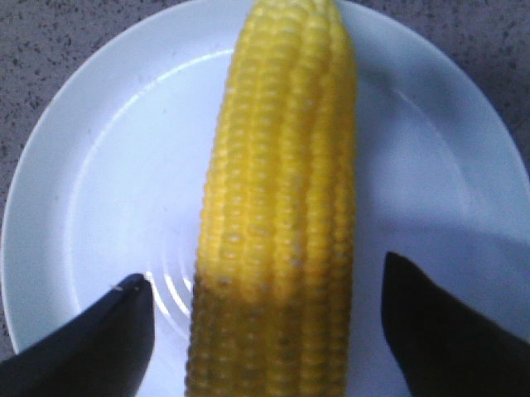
- Aligning with the corn at (277,208). Lateral correction? Vertical correction?
[A] 0.0 inches right and 1.1 inches up [B] 0.0 inches right and 1.1 inches down
- [A] 0.0 inches right and 1.1 inches up
- Fingertips: closer than 2 inches to the plate at (100,190)?
[A] Yes [B] No
- [B] No
